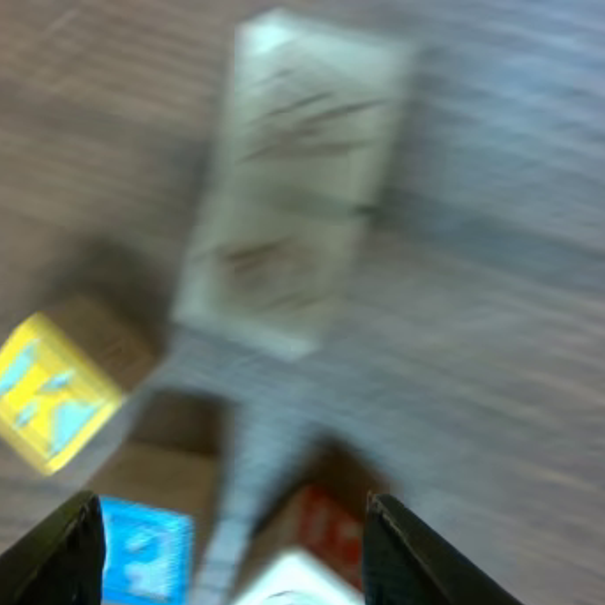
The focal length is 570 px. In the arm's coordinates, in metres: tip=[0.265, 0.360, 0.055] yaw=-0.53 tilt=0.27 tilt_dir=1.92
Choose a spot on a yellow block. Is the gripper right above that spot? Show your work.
Yellow block: at (52, 387)
Going straight down, the gripper lands at: (278, 385)
Offset right in the picture ~ -0.050 m
Offset up in the picture ~ 0.007 m
Picture right, in the arm's axes = (cos(yaw), sin(yaw)) = (cos(-0.53), sin(-0.53)) = (0.863, -0.506)
Picture up, in the arm's axes = (-sin(yaw), cos(yaw)) = (0.506, 0.863)
Move = offset right * picture right + offset up * picture up = -0.050 * (0.863, -0.506) + 0.007 * (0.506, 0.863) = (-0.040, 0.031) m
Target = tip + move = (0.265, 0.360) + (-0.040, 0.031) = (0.225, 0.391) m
Distance to move = sqrt((-0.040)**2 + 0.031**2) = 0.051 m
Lined up (within 0.02 m)? 0.051 >= 0.02, so no
